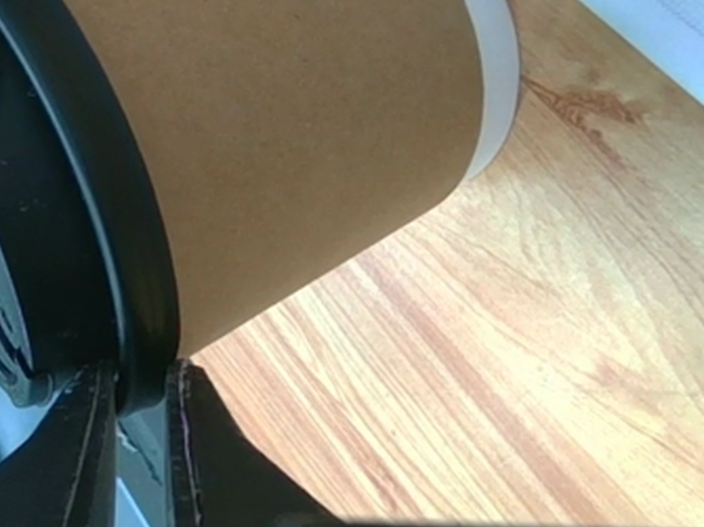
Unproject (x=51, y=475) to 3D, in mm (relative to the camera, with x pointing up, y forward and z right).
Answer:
(-22, 89, -31)

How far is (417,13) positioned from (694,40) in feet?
0.140

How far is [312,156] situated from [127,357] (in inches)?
1.73

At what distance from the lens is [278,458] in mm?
327

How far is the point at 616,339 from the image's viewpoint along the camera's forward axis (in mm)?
186

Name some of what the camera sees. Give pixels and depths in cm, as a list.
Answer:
- cup [288,93]: 14.3 cm

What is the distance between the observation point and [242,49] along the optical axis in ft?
0.458

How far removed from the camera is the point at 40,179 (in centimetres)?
12.2

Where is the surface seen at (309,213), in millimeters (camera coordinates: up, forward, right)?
(8, 150, -7)

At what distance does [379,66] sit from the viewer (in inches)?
6.16

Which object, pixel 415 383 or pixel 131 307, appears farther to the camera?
pixel 415 383

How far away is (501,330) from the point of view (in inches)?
8.28

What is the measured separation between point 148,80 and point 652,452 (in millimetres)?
123

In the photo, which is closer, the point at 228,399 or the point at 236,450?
the point at 236,450

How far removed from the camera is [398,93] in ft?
0.525

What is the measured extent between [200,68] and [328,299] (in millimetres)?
136

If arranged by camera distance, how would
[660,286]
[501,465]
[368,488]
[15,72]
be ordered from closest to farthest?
[15,72], [660,286], [501,465], [368,488]

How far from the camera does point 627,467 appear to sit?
19.7 cm
